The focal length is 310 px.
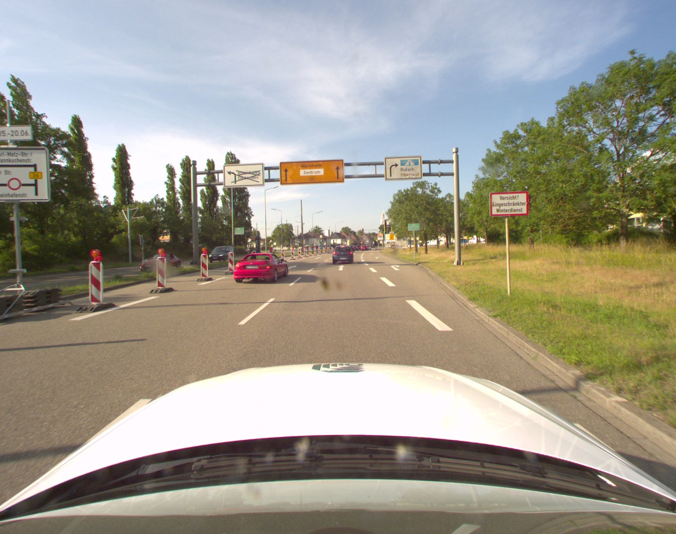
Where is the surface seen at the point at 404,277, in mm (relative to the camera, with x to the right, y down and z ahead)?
(3021, 444, 14504)

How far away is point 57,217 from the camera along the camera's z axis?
25.9 metres

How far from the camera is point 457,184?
19.8 m

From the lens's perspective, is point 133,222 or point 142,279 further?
point 133,222

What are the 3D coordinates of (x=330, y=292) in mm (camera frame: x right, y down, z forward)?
(-254, 792, 10066)

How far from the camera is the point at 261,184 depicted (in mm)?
20154

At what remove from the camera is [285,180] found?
20.1 m

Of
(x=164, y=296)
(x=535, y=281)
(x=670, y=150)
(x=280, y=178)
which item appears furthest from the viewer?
(x=280, y=178)

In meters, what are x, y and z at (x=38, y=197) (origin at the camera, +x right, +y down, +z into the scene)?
(-7.10, -1.63, 7.21)

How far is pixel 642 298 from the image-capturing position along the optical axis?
292 inches

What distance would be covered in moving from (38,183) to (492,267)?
17.7 m

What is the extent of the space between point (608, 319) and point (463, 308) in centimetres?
260

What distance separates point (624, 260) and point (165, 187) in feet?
283

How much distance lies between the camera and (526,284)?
33.1 ft

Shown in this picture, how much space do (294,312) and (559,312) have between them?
5.32m

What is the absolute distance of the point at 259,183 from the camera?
20.1 meters

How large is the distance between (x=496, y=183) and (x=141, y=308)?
88.4 ft

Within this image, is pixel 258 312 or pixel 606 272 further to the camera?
pixel 606 272

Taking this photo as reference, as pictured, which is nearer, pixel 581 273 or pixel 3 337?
pixel 3 337

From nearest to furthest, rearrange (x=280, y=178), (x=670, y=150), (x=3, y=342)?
(x=3, y=342)
(x=670, y=150)
(x=280, y=178)

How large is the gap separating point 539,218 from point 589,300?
14842 millimetres

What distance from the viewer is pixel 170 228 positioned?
165ft

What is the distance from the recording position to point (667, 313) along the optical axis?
20.3 feet
